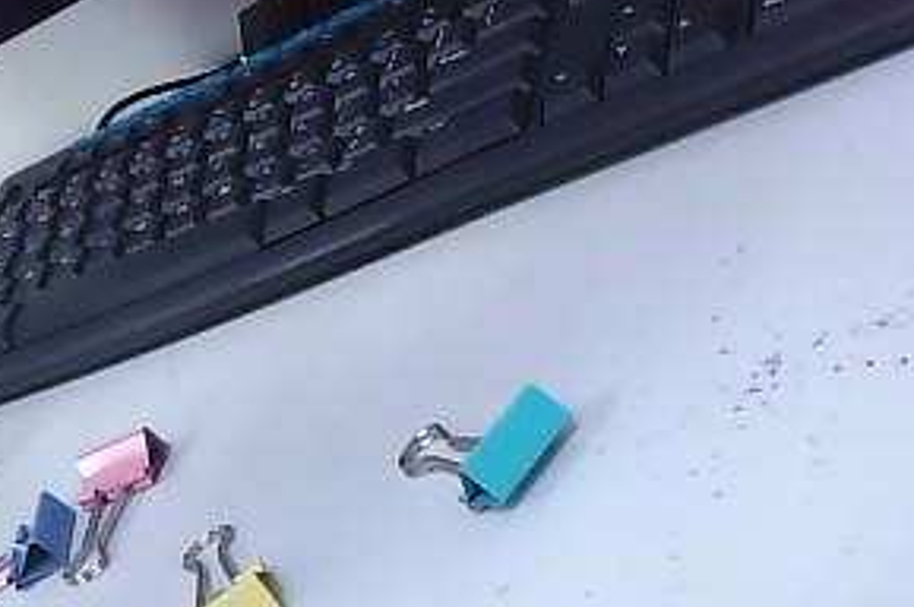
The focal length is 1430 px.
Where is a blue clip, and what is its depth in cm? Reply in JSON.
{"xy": [42, 542], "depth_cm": 39.4}
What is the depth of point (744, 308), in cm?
30.9
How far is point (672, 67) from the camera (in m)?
0.377
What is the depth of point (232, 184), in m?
0.480
